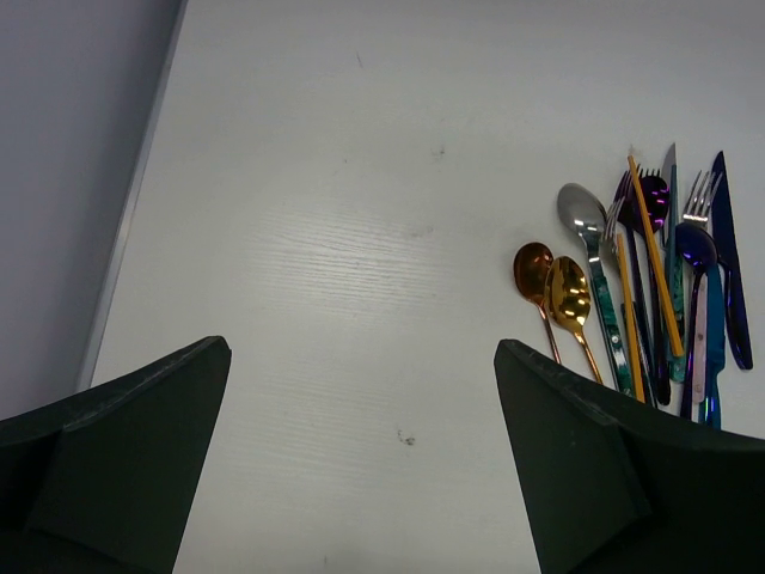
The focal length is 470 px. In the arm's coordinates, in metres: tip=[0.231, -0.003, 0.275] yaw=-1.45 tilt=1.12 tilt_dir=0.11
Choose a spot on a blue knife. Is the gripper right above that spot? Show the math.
Blue knife: pixel (728, 263)
Spot straight below the gripper: (366, 385)
Error right in the image ≈ 0.334 m
Error up in the image ≈ 0.112 m
Image right, in the arm's axes = (cos(yaw), sin(yaw)) = (cos(-1.45), sin(-1.45)) = (0.121, -0.993)
Image up, in the arm's axes = (-sin(yaw), cos(yaw)) = (0.993, 0.121)
Move = error right × image right + error up × image up = 0.334 × (0.121, -0.993) + 0.112 × (0.993, 0.121) = (0.152, -0.318) m
New position = tip + move = (0.231, -0.003) + (0.152, -0.318) = (0.383, -0.321) m
Length of the move = √(0.152² + (-0.318)²) = 0.352 m
Lined up (within 0.02 m)? 0.352 ≥ 0.02, so no
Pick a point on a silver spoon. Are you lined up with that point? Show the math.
Silver spoon: pixel (581, 214)
Spot straight below the gripper: (366, 385)
Error right in the image ≈ 0.198 m
Error up in the image ≈ 0.155 m
Image right, in the arm's axes = (cos(yaw), sin(yaw)) = (cos(-1.45), sin(-1.45)) = (0.121, -0.993)
Image up, in the arm's axes = (-sin(yaw), cos(yaw)) = (0.993, 0.121)
Move = error right × image right + error up × image up = 0.198 × (0.121, -0.993) + 0.155 × (0.993, 0.121) = (0.178, -0.178) m
New position = tip + move = (0.231, -0.003) + (0.178, -0.178) = (0.409, -0.181) m
Length of the move = √(0.178² + (-0.178)²) = 0.252 m
Lined up (within 0.02 m)? 0.252 ≥ 0.02, so no
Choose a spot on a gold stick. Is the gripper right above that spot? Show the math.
Gold stick: pixel (650, 238)
Spot straight below the gripper: (366, 385)
Error right in the image ≈ 0.253 m
Error up in the image ≈ 0.128 m
Image right, in the arm's axes = (cos(yaw), sin(yaw)) = (cos(-1.45), sin(-1.45)) = (0.121, -0.993)
Image up, in the arm's axes = (-sin(yaw), cos(yaw)) = (0.993, 0.121)
Move = error right × image right + error up × image up = 0.253 × (0.121, -0.993) + 0.128 × (0.993, 0.121) = (0.158, -0.236) m
New position = tip + move = (0.231, -0.003) + (0.158, -0.236) = (0.389, -0.239) m
Length of the move = √(0.158² + (-0.236)²) = 0.284 m
Lined up (within 0.02 m)? 0.284 ≥ 0.02, so no
